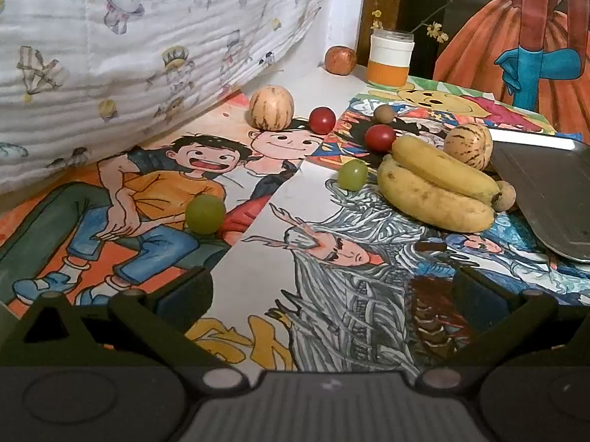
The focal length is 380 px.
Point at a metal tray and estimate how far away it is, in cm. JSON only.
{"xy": [576, 202], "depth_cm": 34.9}
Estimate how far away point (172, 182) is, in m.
0.278
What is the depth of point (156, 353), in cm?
6.4
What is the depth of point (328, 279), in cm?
20.8
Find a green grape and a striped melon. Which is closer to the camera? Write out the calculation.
Green grape: pixel (206, 208), depth ≈ 22.8 cm
Striped melon: pixel (467, 142), depth ≈ 35.9 cm
Compare the depths: 22.8 < 35.9
Answer: green grape
